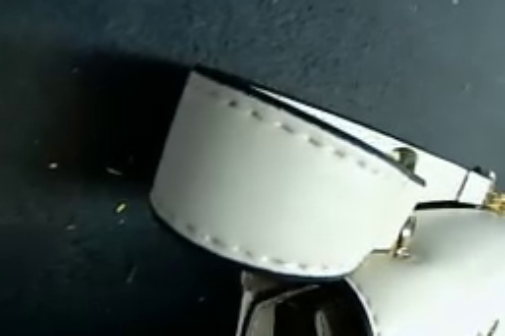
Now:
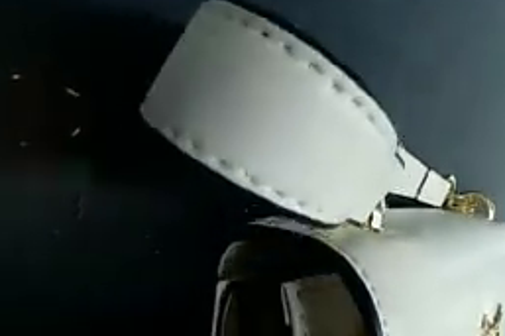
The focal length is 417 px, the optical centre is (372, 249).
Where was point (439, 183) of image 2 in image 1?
[479, 182]
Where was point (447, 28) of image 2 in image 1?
[495, 28]
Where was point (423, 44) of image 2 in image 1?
[470, 48]
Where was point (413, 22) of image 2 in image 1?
[461, 28]
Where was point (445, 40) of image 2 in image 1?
[492, 41]
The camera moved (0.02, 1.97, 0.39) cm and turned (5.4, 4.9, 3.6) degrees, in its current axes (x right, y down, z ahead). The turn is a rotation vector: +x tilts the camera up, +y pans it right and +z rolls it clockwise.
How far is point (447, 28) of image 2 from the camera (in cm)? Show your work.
In image 1: (495, 28)
Lens distortion: too large to triangulate
Depth by eye ≈ 20.6 cm
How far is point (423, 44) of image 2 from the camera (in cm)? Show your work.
In image 1: (470, 48)
Lens distortion: too large to triangulate
Depth by eye ≈ 18.2 cm
